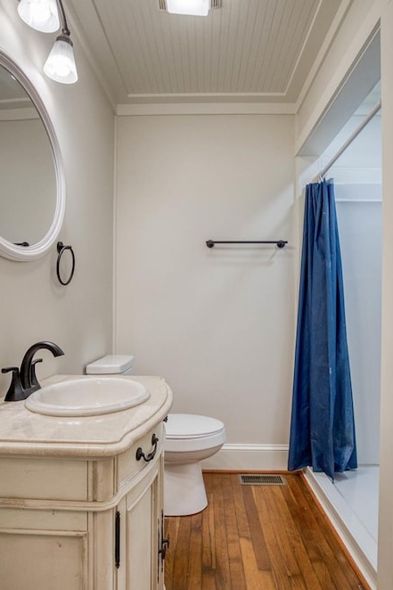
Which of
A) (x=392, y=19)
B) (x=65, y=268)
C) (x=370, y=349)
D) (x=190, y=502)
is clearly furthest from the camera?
(x=370, y=349)

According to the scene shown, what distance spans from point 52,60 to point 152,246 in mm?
1361

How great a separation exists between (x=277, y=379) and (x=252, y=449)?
478 mm

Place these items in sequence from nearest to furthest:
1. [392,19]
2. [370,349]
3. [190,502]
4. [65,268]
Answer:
1. [392,19]
2. [65,268]
3. [190,502]
4. [370,349]

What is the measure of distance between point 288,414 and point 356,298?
0.88 meters

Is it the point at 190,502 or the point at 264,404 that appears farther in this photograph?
the point at 264,404

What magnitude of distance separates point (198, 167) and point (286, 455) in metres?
1.97

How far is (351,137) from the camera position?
1842mm

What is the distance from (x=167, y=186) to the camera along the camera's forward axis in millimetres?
2609

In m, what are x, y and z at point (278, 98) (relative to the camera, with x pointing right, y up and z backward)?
(0.53, 1.28, -2.53)

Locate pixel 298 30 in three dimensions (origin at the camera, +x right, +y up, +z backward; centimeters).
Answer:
(50, 131, -192)

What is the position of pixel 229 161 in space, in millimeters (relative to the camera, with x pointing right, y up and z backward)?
(219, 893, -2611)

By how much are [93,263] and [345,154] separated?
5.82 feet

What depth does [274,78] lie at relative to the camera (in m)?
2.35

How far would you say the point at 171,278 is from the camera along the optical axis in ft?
8.54

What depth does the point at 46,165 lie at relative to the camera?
1487mm

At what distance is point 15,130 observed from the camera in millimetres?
1259

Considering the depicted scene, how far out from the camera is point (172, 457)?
76.3 inches

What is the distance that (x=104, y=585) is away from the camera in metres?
0.81

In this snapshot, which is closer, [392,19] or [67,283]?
[392,19]

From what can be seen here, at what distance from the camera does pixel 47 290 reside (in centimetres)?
151

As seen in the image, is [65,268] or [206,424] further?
[206,424]

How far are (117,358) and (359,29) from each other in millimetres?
1880
